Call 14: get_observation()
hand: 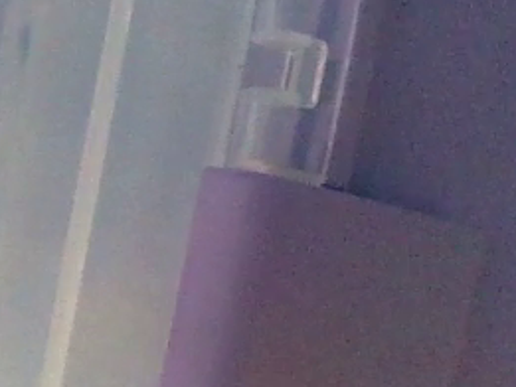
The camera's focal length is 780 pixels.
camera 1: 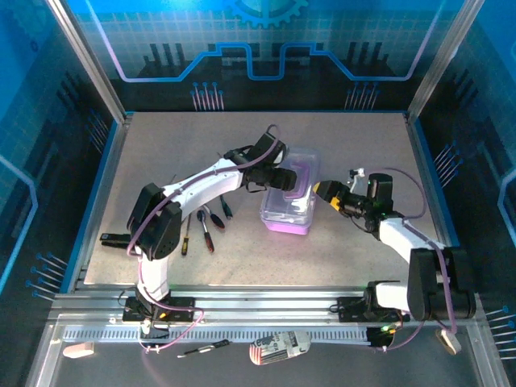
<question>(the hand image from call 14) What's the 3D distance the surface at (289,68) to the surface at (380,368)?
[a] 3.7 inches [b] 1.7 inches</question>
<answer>[b] 1.7 inches</answer>
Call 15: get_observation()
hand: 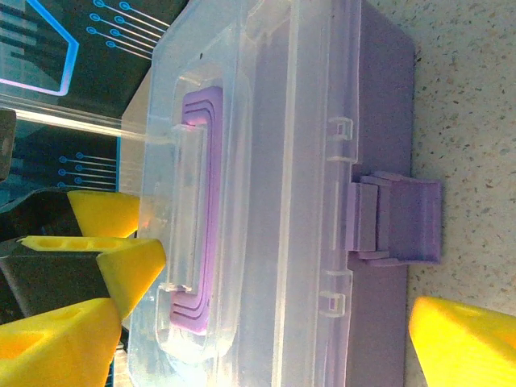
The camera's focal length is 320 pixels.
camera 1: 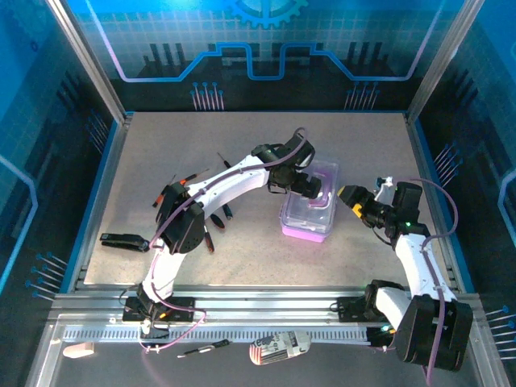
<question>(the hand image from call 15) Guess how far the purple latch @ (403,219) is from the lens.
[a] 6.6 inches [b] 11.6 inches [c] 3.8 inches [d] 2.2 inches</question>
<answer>[a] 6.6 inches</answer>
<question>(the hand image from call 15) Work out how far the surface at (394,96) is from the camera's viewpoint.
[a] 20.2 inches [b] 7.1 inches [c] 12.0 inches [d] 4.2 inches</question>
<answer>[b] 7.1 inches</answer>
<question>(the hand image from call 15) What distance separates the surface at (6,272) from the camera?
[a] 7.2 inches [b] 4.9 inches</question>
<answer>[b] 4.9 inches</answer>
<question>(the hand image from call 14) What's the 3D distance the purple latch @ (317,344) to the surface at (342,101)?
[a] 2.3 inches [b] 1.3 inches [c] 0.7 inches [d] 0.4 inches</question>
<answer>[b] 1.3 inches</answer>
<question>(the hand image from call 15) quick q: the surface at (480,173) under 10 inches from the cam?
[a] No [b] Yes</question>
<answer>[b] Yes</answer>
